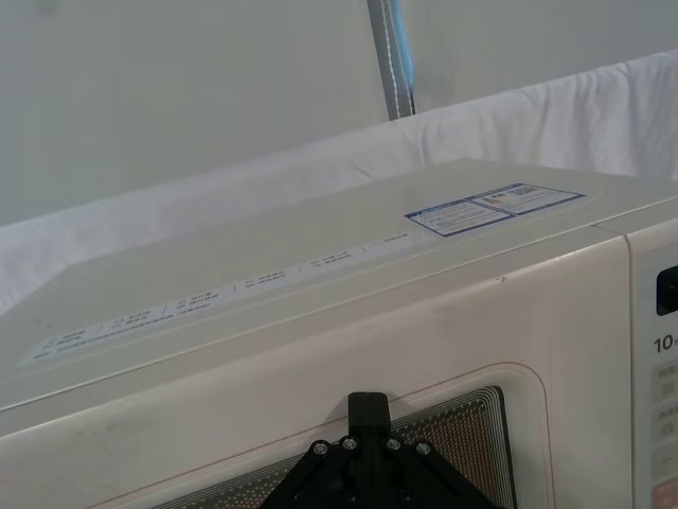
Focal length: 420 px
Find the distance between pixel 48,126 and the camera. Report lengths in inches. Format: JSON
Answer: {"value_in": 25.6}
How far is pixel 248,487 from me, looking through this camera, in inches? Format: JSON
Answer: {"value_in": 6.9}
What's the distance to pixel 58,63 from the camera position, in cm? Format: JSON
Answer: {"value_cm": 63.4}
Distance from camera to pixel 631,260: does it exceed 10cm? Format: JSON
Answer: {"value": true}
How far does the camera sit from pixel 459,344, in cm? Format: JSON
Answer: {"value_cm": 18.0}
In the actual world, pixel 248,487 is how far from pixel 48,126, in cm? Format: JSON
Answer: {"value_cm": 69.9}
